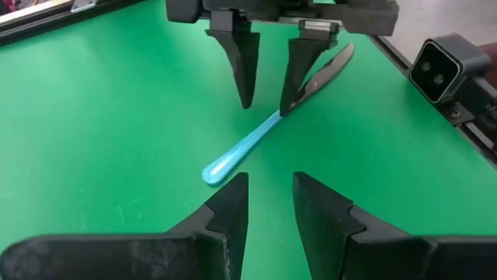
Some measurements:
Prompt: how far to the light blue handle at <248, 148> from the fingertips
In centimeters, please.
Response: around 13.7 centimeters

